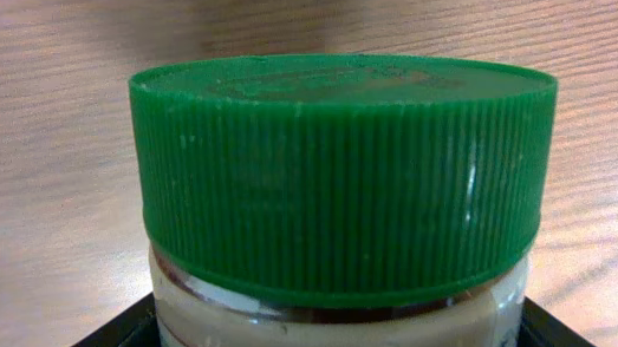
What's the depth of the spot at (617, 221) in this frame?
207 millimeters.

What depth would a depth sensor at the camera report for the spot at (56, 251)?
173 millimeters.

The spot at (540, 234) vs the spot at (598, 23), which is nearer the lens?
The spot at (598, 23).

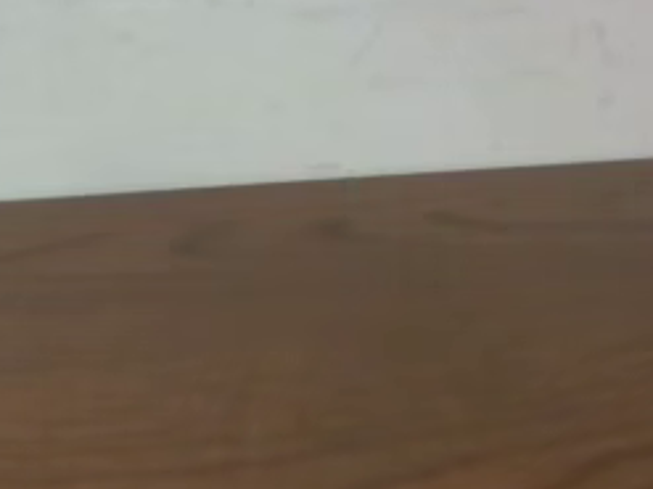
What's the depth of the spot at (633, 395) in this frame?
403 millimeters.

What depth would a depth sensor at the camera report for the spot at (619, 381)?
411 millimeters.

The spot at (249, 130) vs the spot at (189, 403), which is nearer the lens?
The spot at (189, 403).

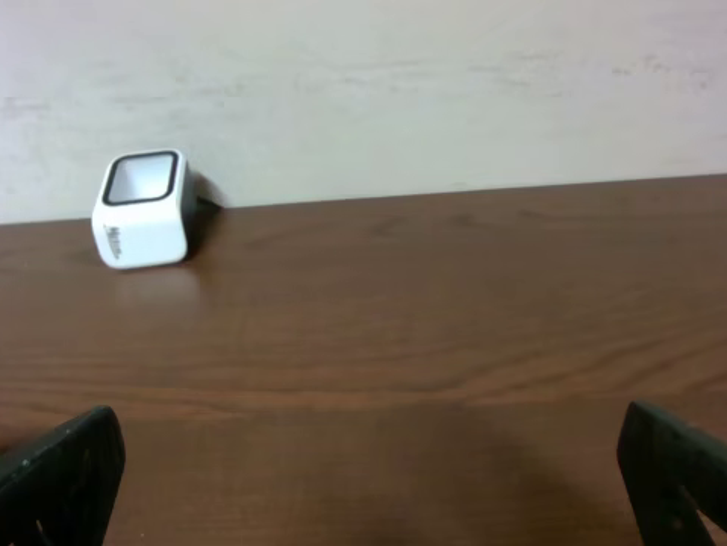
What's the depth of the spot at (153, 519) in this frame?
263 millimeters.

What depth would a depth sensor at the camera report for the spot at (353, 310)?
410 millimeters.

The spot at (515, 405) vs the spot at (555, 288), which is nearer the lens?
The spot at (515, 405).

